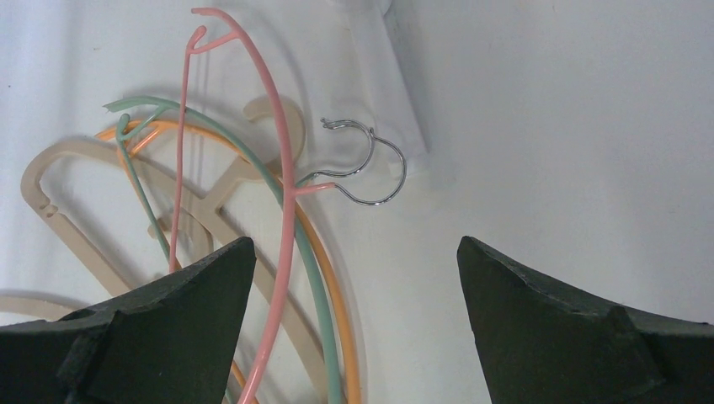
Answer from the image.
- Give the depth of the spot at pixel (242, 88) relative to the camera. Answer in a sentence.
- The spot at pixel (242, 88) lies at roughly 34.6 cm from the camera.
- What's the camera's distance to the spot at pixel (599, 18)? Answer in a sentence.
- Relative to the camera, the spot at pixel (599, 18) sits at a depth of 27.1 cm.
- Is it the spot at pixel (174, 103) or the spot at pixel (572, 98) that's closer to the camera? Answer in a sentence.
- Comparing the spot at pixel (174, 103) with the spot at pixel (572, 98), the nearer to the camera is the spot at pixel (572, 98).
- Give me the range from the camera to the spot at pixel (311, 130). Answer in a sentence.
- In camera coordinates, the spot at pixel (311, 130) has a depth of 31.4 cm.
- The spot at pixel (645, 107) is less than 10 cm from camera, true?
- no
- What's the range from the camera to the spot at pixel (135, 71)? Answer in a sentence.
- The spot at pixel (135, 71) sits 39.1 cm from the camera.
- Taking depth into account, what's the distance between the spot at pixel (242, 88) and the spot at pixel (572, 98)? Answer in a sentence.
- The spot at pixel (572, 98) lies at a distance from the spot at pixel (242, 88) of about 28.2 cm.
